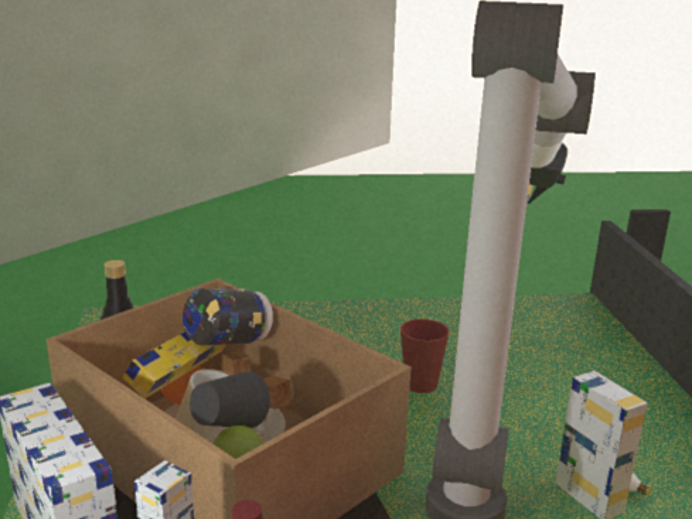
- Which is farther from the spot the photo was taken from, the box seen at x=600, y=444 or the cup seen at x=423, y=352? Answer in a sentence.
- Of the box seen at x=600, y=444 and the cup seen at x=423, y=352, the one farther from the camera is the cup.
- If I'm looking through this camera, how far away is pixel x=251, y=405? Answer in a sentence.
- The picture puts pixel x=251, y=405 at a depth of 997 mm.
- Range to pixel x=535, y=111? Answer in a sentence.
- Measured from the camera, pixel x=535, y=111 is 867 mm away.
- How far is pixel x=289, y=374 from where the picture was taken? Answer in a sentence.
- Pixel x=289, y=374 is at a depth of 1237 mm.
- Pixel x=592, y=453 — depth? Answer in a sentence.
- Seen from the camera, pixel x=592, y=453 lies at a depth of 1046 mm.
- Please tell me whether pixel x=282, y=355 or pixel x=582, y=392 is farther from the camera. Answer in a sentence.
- Comparing how far pixel x=282, y=355 and pixel x=582, y=392 are from the camera, the farther is pixel x=282, y=355.
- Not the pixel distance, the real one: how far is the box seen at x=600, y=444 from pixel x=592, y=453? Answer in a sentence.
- A straight line from the box seen at x=600, y=444 to pixel x=592, y=453 would be 23 mm long.
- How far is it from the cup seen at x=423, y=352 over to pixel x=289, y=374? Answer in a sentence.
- The Euclidean distance from the cup seen at x=423, y=352 to pixel x=289, y=374 measures 219 mm.
